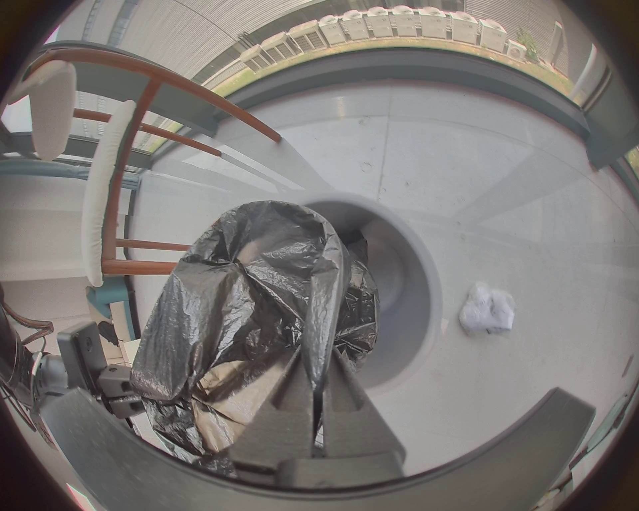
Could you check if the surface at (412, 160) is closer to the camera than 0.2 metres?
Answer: no
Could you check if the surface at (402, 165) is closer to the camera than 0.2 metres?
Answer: no
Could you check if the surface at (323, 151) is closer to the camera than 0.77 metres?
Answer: yes
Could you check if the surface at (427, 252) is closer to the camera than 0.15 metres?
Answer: no
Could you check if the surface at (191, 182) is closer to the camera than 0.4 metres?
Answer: no
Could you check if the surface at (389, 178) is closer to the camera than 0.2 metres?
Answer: no
